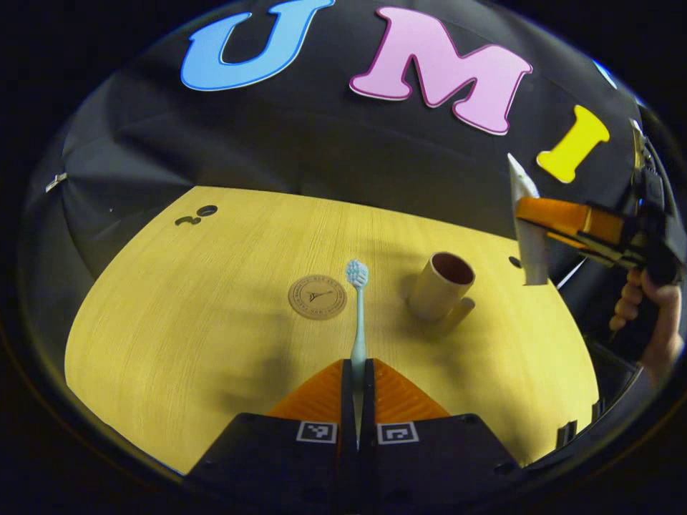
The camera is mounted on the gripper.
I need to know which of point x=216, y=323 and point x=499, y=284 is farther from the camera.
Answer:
Point x=499, y=284.
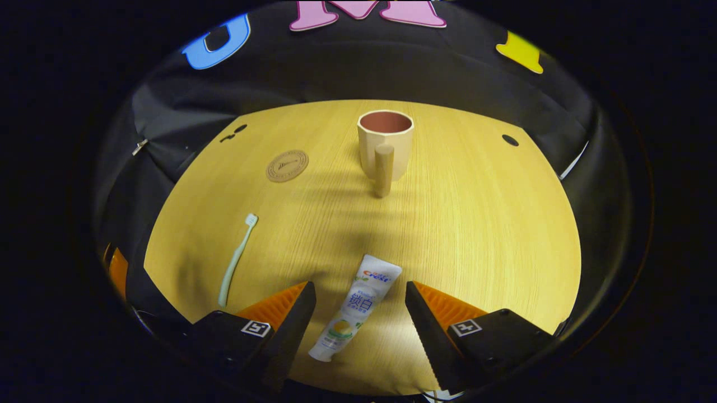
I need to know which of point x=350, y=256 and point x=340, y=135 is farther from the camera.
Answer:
Point x=340, y=135.
